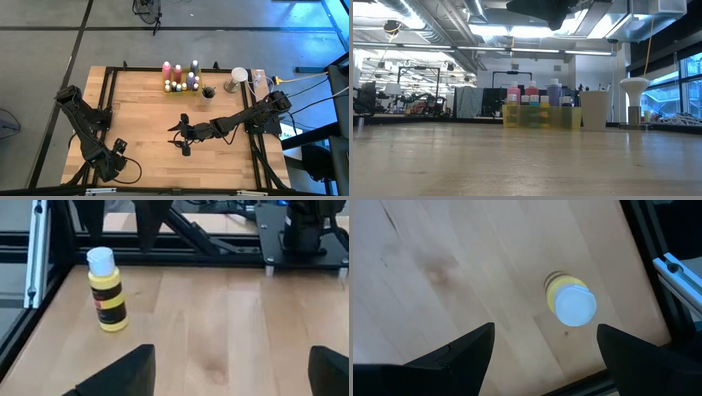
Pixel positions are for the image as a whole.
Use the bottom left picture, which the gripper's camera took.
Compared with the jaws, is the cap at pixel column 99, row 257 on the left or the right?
Left.
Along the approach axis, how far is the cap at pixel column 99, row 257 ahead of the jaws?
Around 26.2 centimetres.
